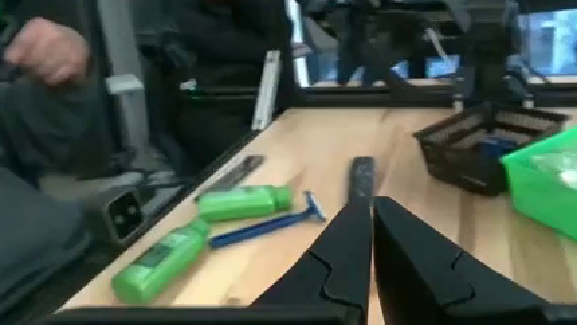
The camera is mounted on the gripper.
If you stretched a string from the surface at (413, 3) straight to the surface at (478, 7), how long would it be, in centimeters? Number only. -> 27.8
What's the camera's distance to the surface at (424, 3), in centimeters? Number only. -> 39.5
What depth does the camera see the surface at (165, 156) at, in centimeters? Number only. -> 164.9
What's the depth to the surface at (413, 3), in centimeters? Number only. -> 40.3
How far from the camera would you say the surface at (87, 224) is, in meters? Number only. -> 0.442
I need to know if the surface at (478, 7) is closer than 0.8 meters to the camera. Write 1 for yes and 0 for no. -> 1
